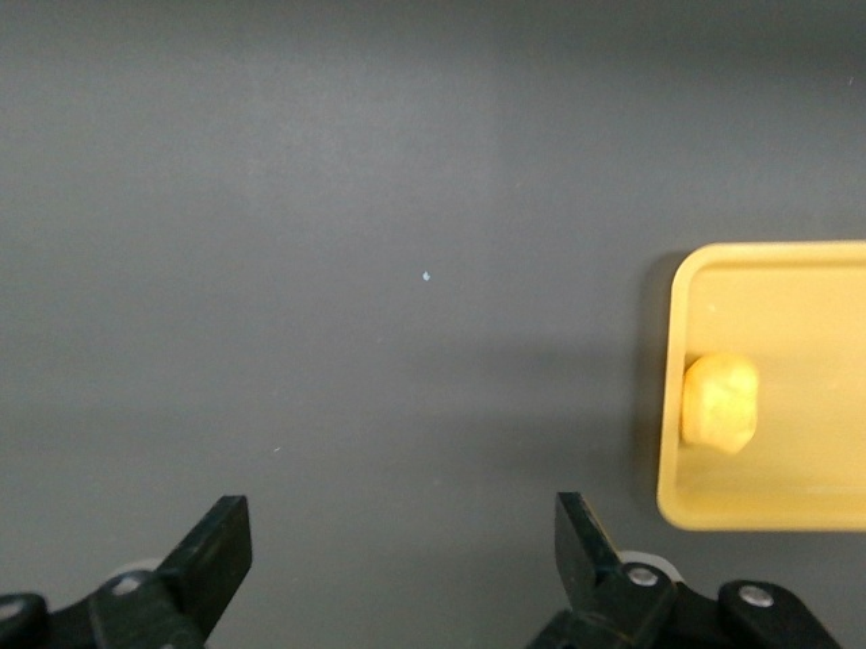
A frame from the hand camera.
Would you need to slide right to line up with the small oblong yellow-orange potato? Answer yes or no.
yes
